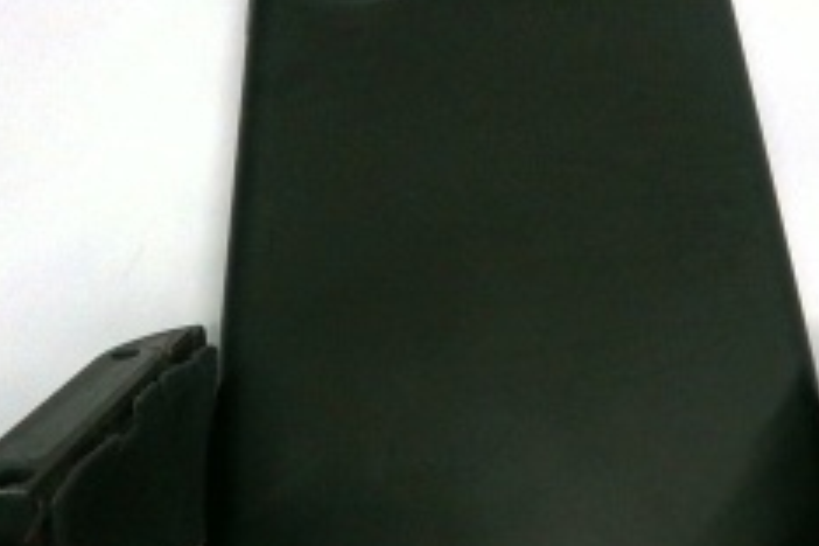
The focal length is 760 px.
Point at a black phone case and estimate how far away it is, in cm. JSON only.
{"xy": [526, 509], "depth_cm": 8.8}
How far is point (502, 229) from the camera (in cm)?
10.0
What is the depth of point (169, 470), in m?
0.08
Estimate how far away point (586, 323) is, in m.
0.10
